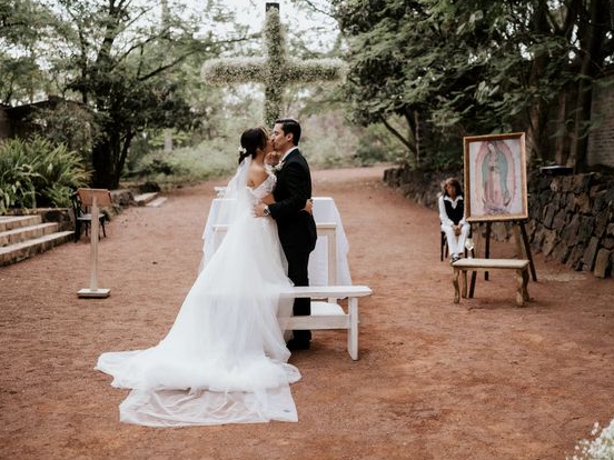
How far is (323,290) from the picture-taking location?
5.38 metres

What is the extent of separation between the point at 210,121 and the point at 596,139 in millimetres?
23395

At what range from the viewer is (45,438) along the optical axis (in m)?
3.80

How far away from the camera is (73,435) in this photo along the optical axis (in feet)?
12.6

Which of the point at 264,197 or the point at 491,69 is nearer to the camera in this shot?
the point at 264,197

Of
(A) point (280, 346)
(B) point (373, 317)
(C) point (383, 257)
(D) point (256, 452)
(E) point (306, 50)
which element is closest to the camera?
(D) point (256, 452)

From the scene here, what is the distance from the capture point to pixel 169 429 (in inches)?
155

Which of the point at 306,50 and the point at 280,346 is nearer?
the point at 280,346

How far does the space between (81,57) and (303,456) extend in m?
17.3

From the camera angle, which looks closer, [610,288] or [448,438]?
[448,438]

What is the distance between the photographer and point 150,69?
20.9 meters

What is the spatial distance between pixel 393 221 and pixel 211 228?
9515 millimetres

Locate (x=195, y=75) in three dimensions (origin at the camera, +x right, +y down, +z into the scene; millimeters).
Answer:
(-3616, -5023, 21196)

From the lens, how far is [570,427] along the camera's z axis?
3900mm

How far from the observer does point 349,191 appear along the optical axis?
21.1m

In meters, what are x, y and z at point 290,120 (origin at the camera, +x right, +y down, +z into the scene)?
(-0.14, -0.96, 5.71)

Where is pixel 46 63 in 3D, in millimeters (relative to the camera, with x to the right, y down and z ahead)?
(-7872, -5020, 19832)

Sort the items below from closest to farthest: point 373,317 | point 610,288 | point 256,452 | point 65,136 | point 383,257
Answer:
point 256,452 → point 373,317 → point 610,288 → point 383,257 → point 65,136

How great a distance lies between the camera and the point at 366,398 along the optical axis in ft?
14.6

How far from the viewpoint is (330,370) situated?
201 inches

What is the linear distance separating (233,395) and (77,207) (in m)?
9.46

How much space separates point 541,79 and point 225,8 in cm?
1221

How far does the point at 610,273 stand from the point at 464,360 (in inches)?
179
